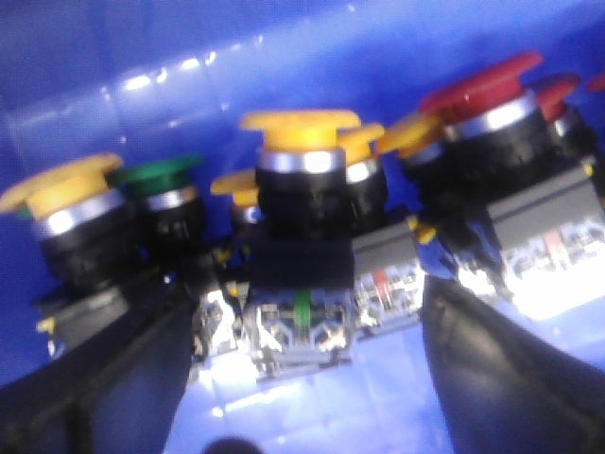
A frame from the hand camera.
Between the spot at pixel (356, 186) and the spot at pixel (28, 75), which is nearer the lens?
The spot at pixel (356, 186)
distance from camera to the spot at pixel (4, 150)?
186 millimetres
I'd like the distance from the camera to the spot at pixel (579, 52).
184 millimetres
What's the z-distance of the spot at pixel (561, 357) from the camera?
76 millimetres
Distance of the spot at pixel (484, 406) from the lens?
85 millimetres
Distance from the spot at pixel (561, 357) to the spot at pixel (4, 150)?
200 millimetres
depth of the spot at pixel (168, 340)
99 millimetres
